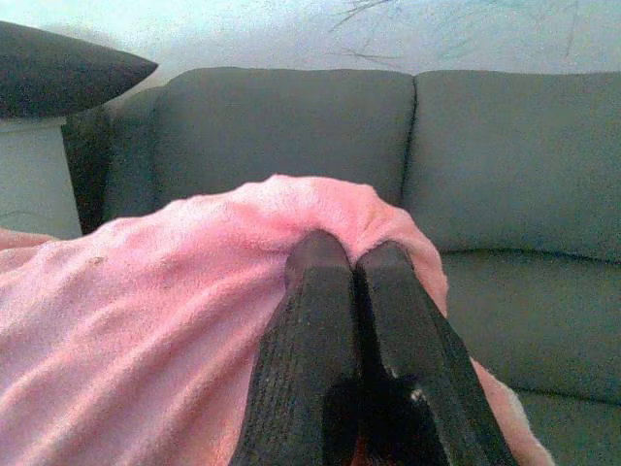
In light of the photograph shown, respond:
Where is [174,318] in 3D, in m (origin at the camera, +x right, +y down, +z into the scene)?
(-0.032, 0.021, 0.092)

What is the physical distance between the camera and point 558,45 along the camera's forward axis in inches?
33.15

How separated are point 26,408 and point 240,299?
0.047 metres

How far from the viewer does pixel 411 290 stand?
2.83 inches

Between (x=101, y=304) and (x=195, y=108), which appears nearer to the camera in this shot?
(x=101, y=304)

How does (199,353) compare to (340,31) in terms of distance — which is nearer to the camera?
(199,353)

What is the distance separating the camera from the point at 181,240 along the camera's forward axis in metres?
0.105

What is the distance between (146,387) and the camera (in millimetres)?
81

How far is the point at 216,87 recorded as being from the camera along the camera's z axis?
813 mm

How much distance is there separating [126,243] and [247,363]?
1.97 inches

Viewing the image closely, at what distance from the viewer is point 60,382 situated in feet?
0.270

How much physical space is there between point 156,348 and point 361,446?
4.8cm

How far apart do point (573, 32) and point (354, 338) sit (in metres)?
1.031

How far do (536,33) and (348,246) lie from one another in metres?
0.978

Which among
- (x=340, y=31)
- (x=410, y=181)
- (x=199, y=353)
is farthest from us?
(x=340, y=31)

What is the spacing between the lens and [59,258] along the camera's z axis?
0.110 m

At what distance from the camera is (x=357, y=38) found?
0.923 m

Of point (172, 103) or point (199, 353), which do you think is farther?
point (172, 103)

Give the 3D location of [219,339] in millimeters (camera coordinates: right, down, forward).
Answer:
(-21, 25, 91)

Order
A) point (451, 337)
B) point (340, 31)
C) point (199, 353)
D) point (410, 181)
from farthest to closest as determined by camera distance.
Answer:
point (340, 31) → point (410, 181) → point (199, 353) → point (451, 337)

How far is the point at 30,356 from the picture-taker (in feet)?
0.295

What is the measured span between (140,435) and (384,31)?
986 millimetres

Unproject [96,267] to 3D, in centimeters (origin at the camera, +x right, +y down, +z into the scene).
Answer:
(-5.6, 1.0, 10.3)
